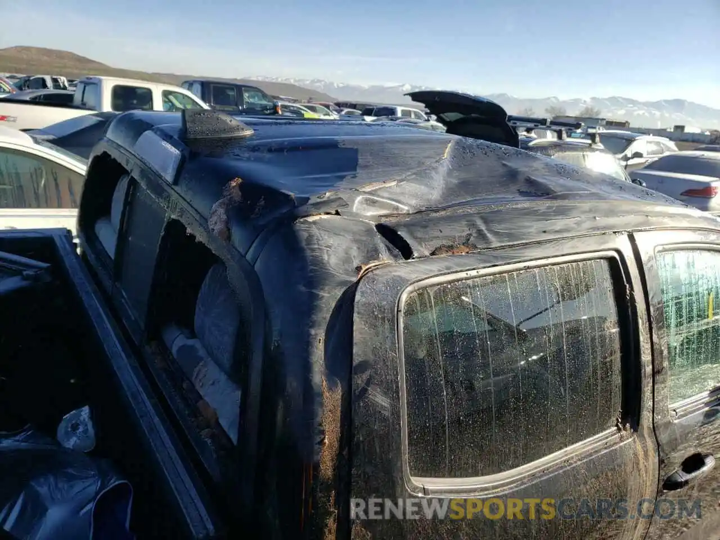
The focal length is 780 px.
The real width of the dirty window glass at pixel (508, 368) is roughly 2.1 ft.
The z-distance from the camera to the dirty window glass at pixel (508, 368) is 6.7 ft.
